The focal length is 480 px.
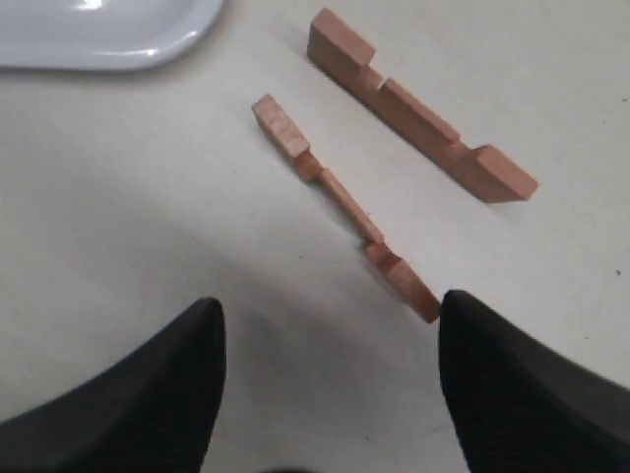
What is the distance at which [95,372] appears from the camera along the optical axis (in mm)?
149

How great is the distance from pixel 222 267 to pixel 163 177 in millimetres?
33

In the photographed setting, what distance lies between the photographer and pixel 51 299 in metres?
0.149

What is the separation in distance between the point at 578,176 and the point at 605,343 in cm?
5.5

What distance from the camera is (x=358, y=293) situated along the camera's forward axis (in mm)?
155

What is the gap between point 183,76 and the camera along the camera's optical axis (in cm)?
15.3

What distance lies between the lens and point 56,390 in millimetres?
149

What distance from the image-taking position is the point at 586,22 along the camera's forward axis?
0.529 ft

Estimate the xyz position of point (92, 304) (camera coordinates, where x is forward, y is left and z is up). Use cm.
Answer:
(15.0, 6.8, -2.7)

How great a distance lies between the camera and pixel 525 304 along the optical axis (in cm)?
15.8

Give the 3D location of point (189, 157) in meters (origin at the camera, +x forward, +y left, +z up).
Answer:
(0.152, 0.039, 0.019)

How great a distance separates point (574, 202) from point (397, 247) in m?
0.060

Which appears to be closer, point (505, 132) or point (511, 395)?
point (511, 395)

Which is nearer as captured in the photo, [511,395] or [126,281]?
[511,395]

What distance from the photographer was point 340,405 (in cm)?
15.3

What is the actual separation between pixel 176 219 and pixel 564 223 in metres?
0.124

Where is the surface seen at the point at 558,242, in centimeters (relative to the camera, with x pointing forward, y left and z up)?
(15.9, -7.9, -0.8)

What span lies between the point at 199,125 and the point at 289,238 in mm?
46

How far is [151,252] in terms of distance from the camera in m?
0.151

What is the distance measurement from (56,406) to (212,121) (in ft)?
0.331

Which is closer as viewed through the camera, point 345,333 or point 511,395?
point 511,395
